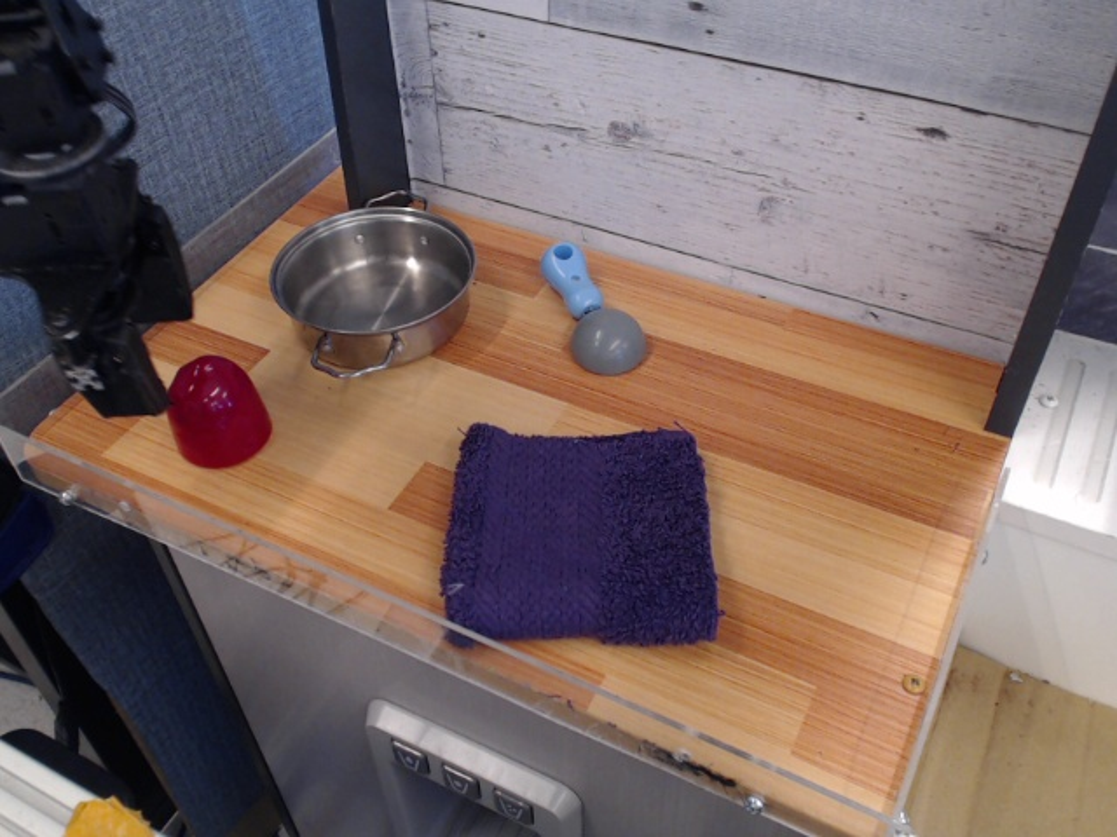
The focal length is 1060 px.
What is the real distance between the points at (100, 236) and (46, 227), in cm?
1.8
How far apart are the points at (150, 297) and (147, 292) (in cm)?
0.3
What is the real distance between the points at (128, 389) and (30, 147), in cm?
10.1
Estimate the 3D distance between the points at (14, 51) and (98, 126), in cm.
3.7
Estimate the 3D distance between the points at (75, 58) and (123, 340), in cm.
9.9
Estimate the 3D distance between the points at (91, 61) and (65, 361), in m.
0.108
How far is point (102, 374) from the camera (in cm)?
38.7
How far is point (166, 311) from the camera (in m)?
0.463
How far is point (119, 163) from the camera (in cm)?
43.0
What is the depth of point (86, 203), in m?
0.369
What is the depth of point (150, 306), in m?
0.460
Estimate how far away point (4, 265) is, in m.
0.387
